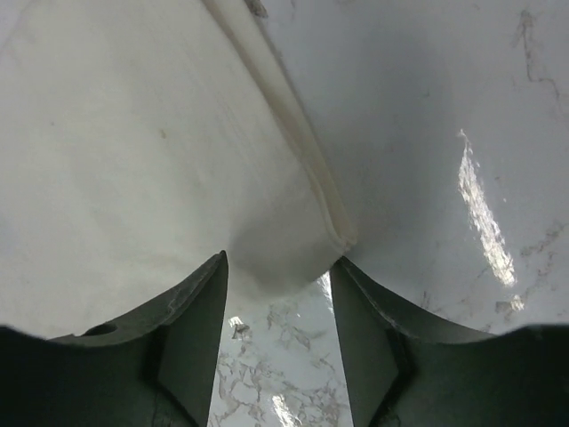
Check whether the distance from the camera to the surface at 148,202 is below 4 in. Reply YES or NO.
NO
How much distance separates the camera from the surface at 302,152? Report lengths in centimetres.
Approximately 14.2 cm.
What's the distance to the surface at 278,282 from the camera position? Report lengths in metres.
0.164 m, roughly.
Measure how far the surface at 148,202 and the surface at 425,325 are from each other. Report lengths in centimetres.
About 14.4 cm, straight-line.
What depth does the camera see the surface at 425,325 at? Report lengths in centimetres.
It's about 7.4 cm away.
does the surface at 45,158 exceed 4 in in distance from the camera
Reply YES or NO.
YES
